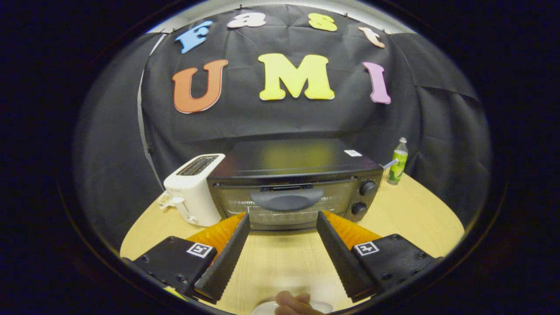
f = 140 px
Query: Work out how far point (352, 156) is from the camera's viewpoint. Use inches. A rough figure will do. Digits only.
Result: 11
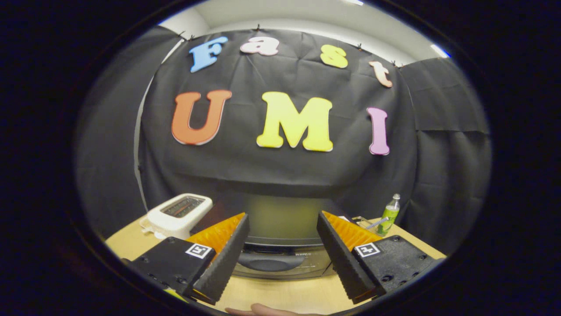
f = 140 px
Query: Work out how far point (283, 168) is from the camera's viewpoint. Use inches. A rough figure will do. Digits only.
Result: 23
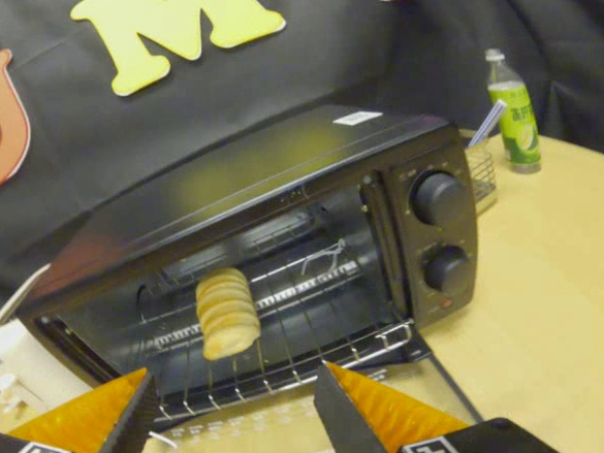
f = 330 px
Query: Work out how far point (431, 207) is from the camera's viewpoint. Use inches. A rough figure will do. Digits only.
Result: 7
